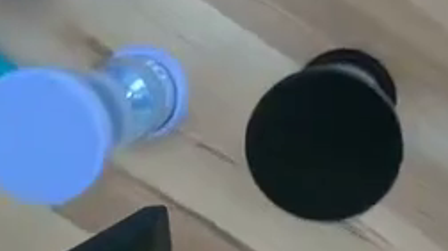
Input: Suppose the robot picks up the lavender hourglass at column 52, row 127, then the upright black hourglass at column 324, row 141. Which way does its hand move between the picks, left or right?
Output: right
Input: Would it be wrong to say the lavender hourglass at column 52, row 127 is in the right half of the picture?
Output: yes
